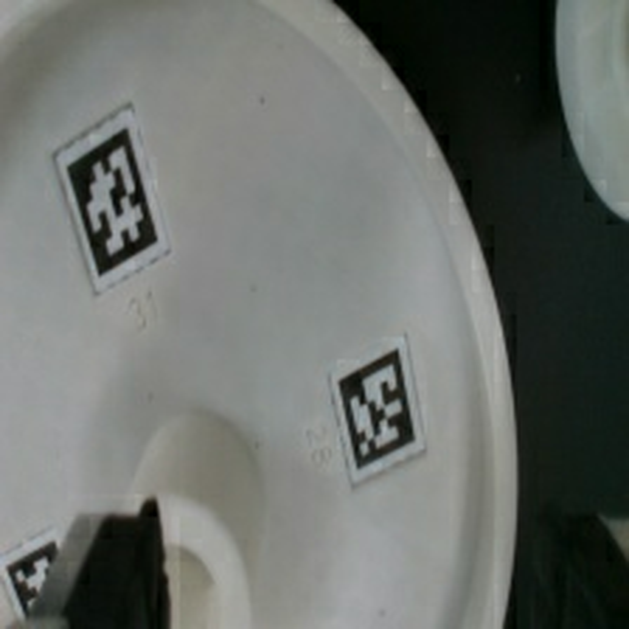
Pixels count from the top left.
<question>What's the spatial distance between the spot at pixel (256, 422) and the spot at pixel (461, 599)?
(A) 0.080 m
(B) 0.156 m
(C) 0.041 m</question>
<answer>A</answer>
<question>What's the spatial distance between the spot at pixel (167, 338) and the spot at pixel (186, 186)?
(A) 0.029 m
(B) 0.053 m
(C) 0.016 m</question>
<answer>A</answer>
<question>What's the spatial distance between the spot at pixel (498, 431) and the spot at pixel (605, 397)?
(A) 0.027 m
(B) 0.046 m</question>
<answer>B</answer>
<question>Tell me the distance from the viewpoint to the spot at pixel (461, 599).
(A) 0.086 m
(B) 0.157 m</question>
<answer>B</answer>
<question>Compute the depth of the spot at pixel (186, 186) in camera coordinates.
(A) 0.489 m
(B) 0.068 m
(C) 0.131 m
(D) 0.253 m</question>
<answer>C</answer>
<question>the depth at the spot at pixel (498, 431)?
(A) 0.016 m
(B) 0.032 m
(C) 0.065 m
(D) 0.133 m</question>
<answer>D</answer>
<question>depth of the spot at pixel (237, 262)
(A) 0.136 m
(B) 0.069 m</question>
<answer>A</answer>
<question>Camera distance of the spot at pixel (605, 397)?
(A) 0.276 m
(B) 0.150 m</question>
<answer>B</answer>
